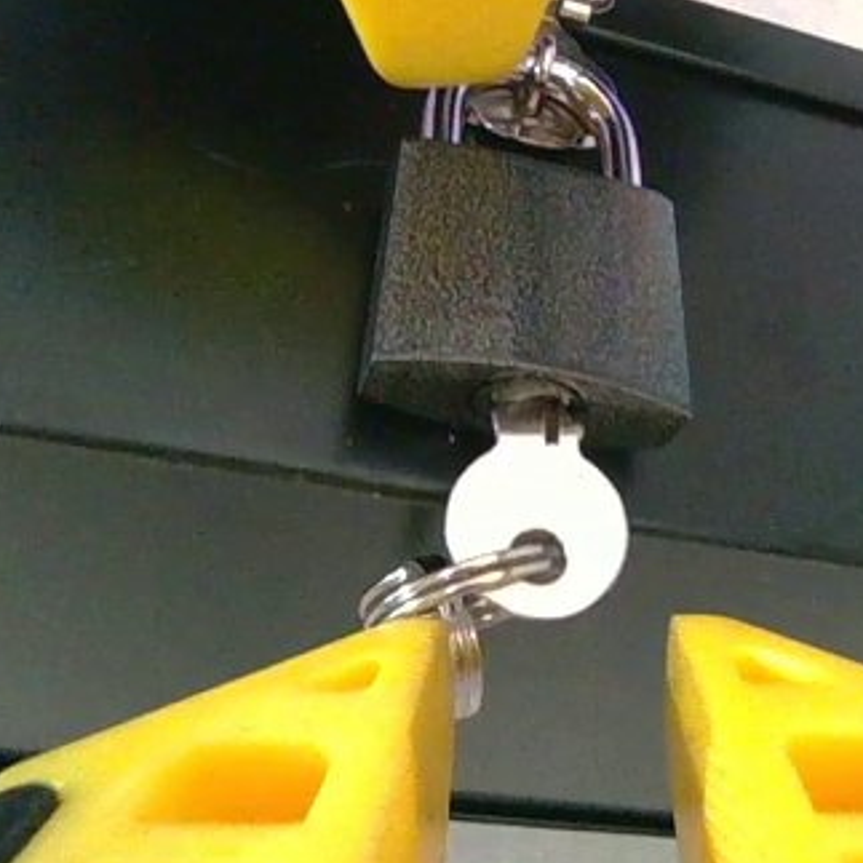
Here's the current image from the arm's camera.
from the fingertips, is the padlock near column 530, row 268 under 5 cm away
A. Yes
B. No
A
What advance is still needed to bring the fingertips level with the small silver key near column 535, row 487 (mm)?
11 mm
